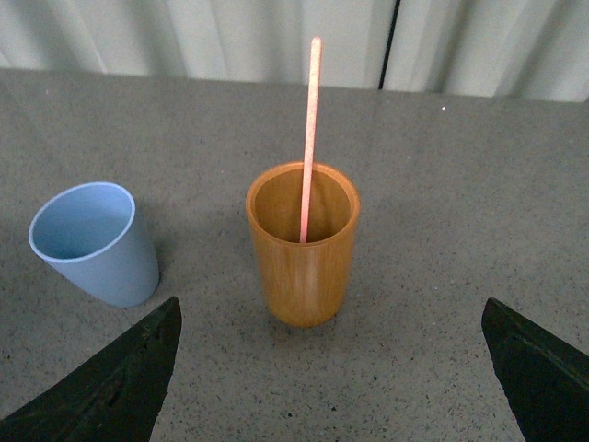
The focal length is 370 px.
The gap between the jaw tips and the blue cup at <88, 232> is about 28.9 cm.
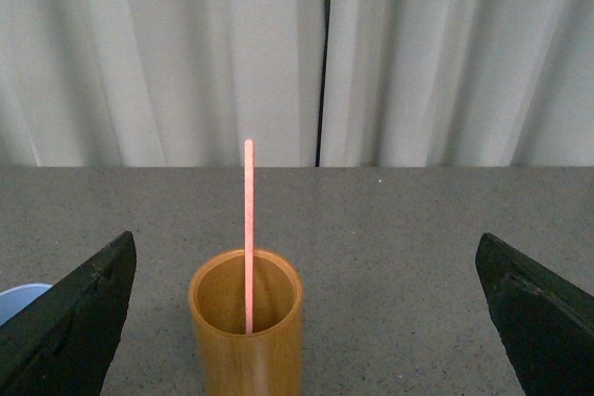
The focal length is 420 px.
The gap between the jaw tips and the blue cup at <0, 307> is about 32.2 cm.
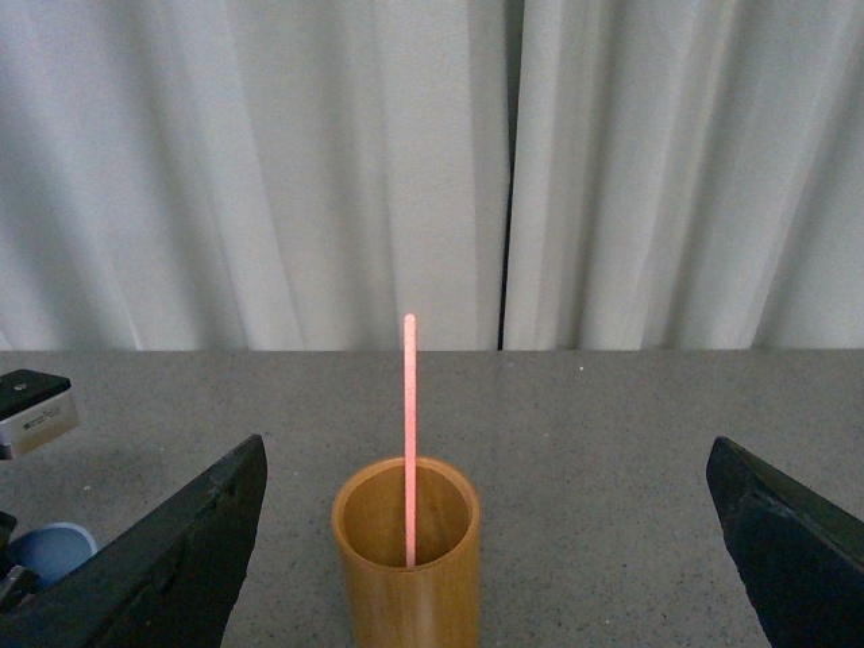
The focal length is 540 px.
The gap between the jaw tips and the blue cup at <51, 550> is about 33.2 cm.
